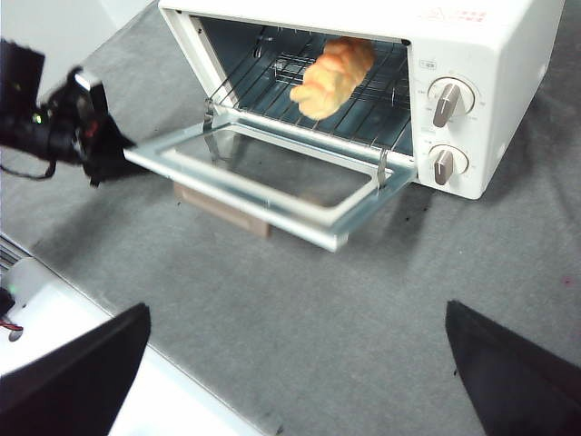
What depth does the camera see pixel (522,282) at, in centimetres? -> Approximately 38.2 cm.
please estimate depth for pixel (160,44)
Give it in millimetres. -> About 818 mm from the camera.
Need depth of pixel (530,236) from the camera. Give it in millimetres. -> Close to 404 mm.
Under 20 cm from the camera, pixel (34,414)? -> yep
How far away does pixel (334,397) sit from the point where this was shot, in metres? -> 0.367 m, roughly.
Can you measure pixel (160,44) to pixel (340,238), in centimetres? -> I'd say 67.1 cm.
